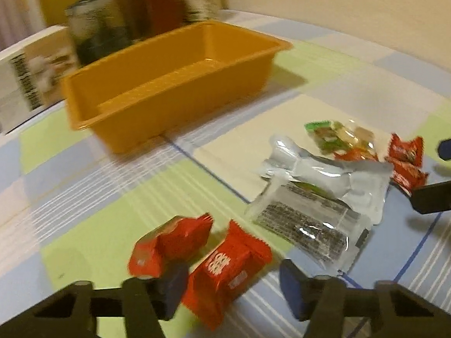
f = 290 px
Which is horizontally closer to the image's left edge, the red KitKat pack at <228, 273> or the dark seaweed pack at <308, 221>? Answer: the red KitKat pack
If the red KitKat pack at <228, 273> and the dark seaweed pack at <308, 221> were packed into a tray keeping their left-to-right order from the photo, which end would the red KitKat pack at <228, 273> go in, left or right? Answer: left
Suppose the picture is drawn on a screen starting at its top row. Which shows up first, the red KitKat pack at <228, 273> or the silver pouch? Answer: the silver pouch
In a top-bottom mirrored copy of this photo, which side shows the silver pouch, left or right? Answer: right
To get the silver pouch out of the picture by the shortest sideways route, do I slide it right or left? Answer: right
